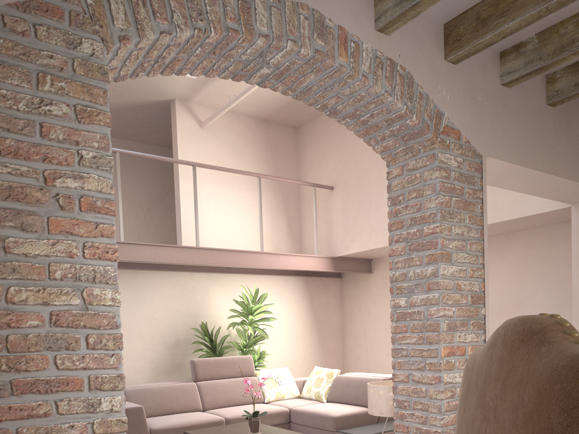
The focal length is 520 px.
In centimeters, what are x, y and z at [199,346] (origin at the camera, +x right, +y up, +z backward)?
(-119, -166, -663)

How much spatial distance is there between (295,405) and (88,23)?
14.5 ft

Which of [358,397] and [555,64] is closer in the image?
[555,64]

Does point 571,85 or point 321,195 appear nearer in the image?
point 571,85

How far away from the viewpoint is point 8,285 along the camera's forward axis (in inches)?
66.5

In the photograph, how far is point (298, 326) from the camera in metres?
7.57

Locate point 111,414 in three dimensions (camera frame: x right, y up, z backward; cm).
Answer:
(-64, -69, -176)

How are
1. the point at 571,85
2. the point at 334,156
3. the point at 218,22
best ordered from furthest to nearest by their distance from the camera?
the point at 334,156 → the point at 571,85 → the point at 218,22

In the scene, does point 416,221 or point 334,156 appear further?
point 334,156

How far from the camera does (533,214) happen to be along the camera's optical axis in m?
4.98

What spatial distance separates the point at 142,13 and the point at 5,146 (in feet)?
2.39

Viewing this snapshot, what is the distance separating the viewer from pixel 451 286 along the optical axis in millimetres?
2932

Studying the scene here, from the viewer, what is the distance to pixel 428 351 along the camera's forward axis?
2.88 metres

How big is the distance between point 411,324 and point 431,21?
5.46 feet

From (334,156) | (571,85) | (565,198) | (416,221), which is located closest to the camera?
(416,221)

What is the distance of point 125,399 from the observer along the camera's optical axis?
1.79m

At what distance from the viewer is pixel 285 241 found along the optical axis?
25.8ft

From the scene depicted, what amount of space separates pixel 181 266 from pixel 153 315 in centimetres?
74

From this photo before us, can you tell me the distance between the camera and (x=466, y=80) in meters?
3.29

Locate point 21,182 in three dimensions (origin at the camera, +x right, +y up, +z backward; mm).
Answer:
(-868, 102, -1791)

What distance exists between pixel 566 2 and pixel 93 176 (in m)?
2.29

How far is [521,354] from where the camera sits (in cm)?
70

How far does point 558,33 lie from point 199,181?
489 centimetres
